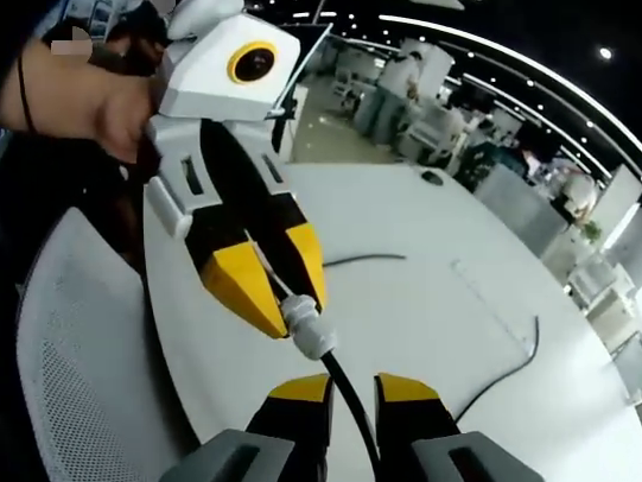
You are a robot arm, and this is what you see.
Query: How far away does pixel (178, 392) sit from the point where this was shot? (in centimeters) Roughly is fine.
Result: 21 centimeters or so.
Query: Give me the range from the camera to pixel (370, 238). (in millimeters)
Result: About 509 millimeters from the camera.
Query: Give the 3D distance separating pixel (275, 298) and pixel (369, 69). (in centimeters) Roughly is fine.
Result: It comes to 515 centimeters.
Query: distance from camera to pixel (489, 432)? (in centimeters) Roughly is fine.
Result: Roughly 23 centimeters from the viewpoint.
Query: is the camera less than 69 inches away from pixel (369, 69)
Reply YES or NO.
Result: NO
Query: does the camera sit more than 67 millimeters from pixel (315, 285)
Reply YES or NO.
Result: YES
